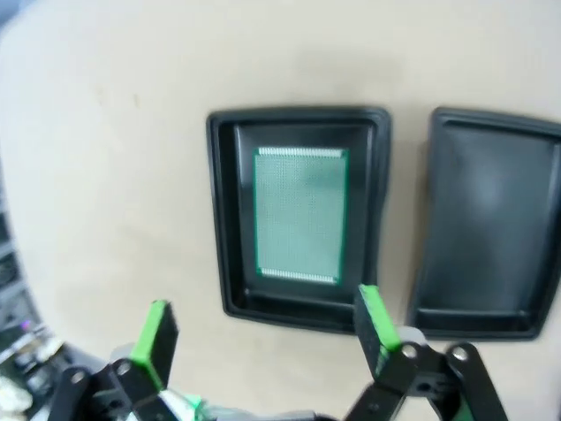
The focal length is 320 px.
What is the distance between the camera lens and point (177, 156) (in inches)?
11.46

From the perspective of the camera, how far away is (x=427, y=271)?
0.252 metres

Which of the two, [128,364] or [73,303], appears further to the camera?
[73,303]

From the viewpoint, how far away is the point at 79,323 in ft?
1.445

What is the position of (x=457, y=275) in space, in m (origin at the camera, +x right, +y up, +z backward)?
(0.154, -0.056, -0.245)

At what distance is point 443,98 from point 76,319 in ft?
1.922

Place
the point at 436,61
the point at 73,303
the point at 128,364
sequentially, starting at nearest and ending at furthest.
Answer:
1. the point at 128,364
2. the point at 436,61
3. the point at 73,303

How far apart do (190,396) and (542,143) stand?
0.524 meters

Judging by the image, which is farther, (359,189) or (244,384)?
(244,384)

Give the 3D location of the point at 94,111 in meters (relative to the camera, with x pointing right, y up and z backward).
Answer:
(-0.209, 0.112, -0.306)

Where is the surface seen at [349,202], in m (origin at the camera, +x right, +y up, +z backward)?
(0.056, 0.006, -0.257)

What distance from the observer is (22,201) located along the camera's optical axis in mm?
402

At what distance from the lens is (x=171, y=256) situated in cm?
32.9

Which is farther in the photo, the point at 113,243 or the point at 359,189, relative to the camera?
the point at 113,243

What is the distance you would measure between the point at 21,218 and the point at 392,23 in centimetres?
58.6

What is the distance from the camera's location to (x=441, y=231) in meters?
0.239

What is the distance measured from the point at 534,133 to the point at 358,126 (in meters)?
0.148

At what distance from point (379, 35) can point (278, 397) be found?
399 mm

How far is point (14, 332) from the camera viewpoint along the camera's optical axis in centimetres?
168.0

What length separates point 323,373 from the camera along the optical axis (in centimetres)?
31.9

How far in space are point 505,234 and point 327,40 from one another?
0.216m

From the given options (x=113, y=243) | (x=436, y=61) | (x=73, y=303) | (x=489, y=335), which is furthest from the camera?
(x=73, y=303)

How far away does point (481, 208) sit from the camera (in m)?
0.224
